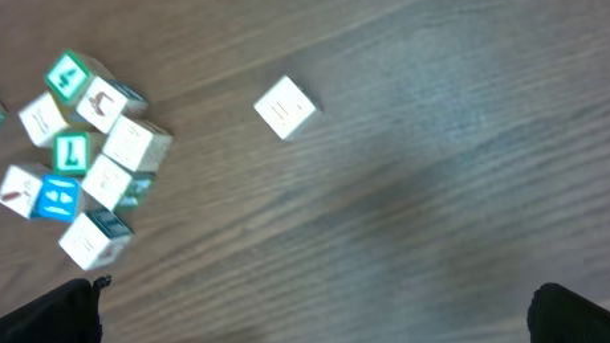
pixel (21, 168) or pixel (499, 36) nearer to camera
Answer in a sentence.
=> Out of pixel (21, 168) and pixel (499, 36), closest to the camera is pixel (499, 36).
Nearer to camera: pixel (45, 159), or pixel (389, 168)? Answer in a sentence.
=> Looking at pixel (45, 159) and pixel (389, 168), what sits nearer the lens is pixel (389, 168).
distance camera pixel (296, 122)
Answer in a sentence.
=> In camera coordinates, pixel (296, 122) has a depth of 27.6 centimeters.
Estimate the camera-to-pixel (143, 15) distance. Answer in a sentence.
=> From the viewpoint of this photo, pixel (143, 15) is 33.4 centimeters away.
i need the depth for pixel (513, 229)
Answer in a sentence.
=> The distance between the lens and pixel (513, 229) is 27.5 centimeters.
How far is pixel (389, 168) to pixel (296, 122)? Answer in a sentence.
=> The distance separating pixel (389, 168) and pixel (296, 122) is roughly 7.1 centimeters.
